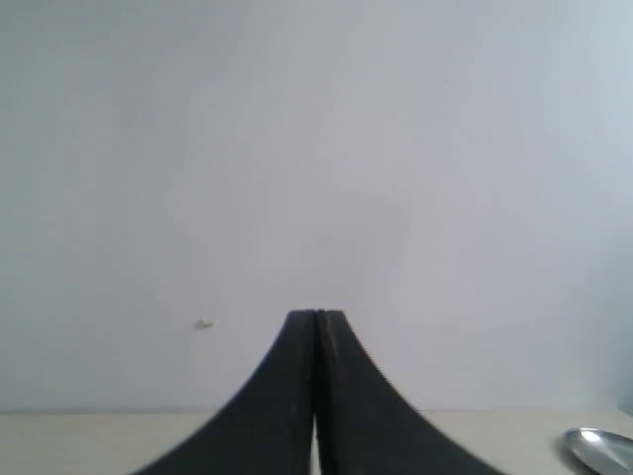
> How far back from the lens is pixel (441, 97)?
66.4 centimetres.
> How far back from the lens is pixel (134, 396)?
64.7 centimetres.
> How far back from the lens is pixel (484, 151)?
69.5 centimetres.
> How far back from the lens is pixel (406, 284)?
70.9 centimetres.
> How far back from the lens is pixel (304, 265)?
66.7 centimetres.
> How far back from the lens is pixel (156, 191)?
60.0 centimetres.
